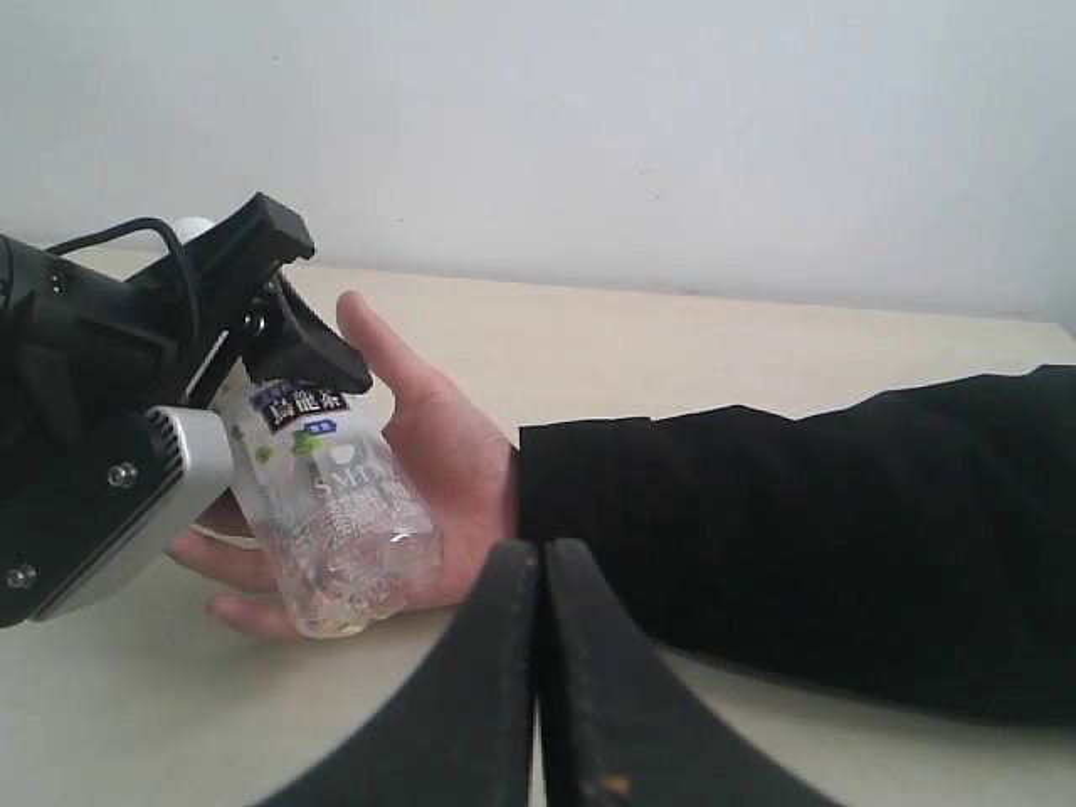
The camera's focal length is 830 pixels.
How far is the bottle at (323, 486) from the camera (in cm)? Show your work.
Real size ≈ 5.0 cm
Edge pixels: (251, 524), (391, 451)
Size in pixels = √((391 - 251)² + (524 - 451)²) = 158 px
Distance from the camera = focal length · real size / size in pixels = 830 · 5.0 / 158 = 26.3 cm
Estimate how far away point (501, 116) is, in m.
0.63
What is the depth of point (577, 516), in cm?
32.6
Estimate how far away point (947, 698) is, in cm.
32.6
